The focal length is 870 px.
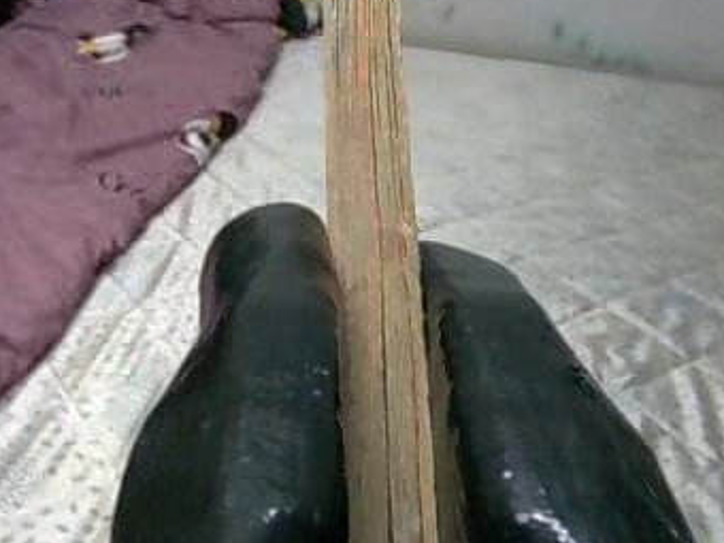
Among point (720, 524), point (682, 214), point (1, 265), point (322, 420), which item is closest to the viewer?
point (322, 420)

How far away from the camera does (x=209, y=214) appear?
0.924m

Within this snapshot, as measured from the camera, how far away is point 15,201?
2.775ft

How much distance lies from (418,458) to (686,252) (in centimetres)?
94.4

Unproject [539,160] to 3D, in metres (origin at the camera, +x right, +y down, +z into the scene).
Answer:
(0.227, -0.144, 1.121)

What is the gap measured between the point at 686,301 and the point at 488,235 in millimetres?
206

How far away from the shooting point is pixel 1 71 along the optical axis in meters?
1.130

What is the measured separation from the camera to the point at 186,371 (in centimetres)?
7.3

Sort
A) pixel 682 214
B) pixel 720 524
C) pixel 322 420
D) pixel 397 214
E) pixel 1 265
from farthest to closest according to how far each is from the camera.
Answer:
pixel 682 214, pixel 1 265, pixel 720 524, pixel 397 214, pixel 322 420

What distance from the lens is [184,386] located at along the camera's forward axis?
7.0cm

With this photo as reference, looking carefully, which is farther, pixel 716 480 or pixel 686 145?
pixel 686 145

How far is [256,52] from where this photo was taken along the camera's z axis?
1.278 meters

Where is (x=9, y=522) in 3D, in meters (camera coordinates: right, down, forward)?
(-0.231, 0.164, 0.566)

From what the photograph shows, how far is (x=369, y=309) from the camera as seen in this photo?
0.276ft

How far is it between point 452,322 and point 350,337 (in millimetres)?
11

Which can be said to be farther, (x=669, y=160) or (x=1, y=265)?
(x=669, y=160)

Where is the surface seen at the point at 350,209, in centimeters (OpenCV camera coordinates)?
(-0.1, -0.7, 9.3)

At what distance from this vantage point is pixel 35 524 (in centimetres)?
56.8

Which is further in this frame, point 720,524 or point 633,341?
point 633,341

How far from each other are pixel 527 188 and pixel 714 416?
397mm

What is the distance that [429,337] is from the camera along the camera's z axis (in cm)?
8.2

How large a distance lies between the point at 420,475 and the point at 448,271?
0.071 feet
